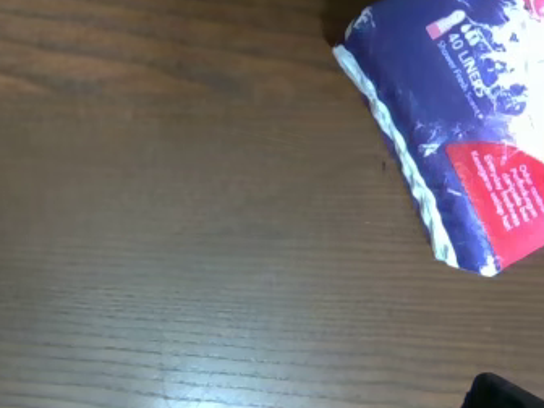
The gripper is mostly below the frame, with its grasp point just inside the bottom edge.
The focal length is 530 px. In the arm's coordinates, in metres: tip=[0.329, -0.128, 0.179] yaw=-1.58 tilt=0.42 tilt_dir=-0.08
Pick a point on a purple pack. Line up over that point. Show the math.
Purple pack: pixel (530, 78)
Going straight down, the gripper lands at: (197, 267)
Gap right in the image ~ 0.138 m
Gap up in the image ~ 0.088 m
Image right, in the arm's axes = (cos(yaw), sin(yaw)) = (cos(-1.58), sin(-1.58)) = (-0.009, -1.000)
Image up, in the arm's axes = (-sin(yaw), cos(yaw)) = (1.000, -0.009)
Move = gap right * image right + gap up * image up = 0.138 * (-0.009, -1.000) + 0.088 * (1.000, -0.009) = (0.087, -0.139) m
Target = tip + move = (0.329, -0.128) + (0.087, -0.139) = (0.416, -0.267) m
Length of the move = sqrt(0.087**2 + (-0.139)**2) = 0.164 m
Lined up already (within 0.02 m)? 0.164 >= 0.02, so no
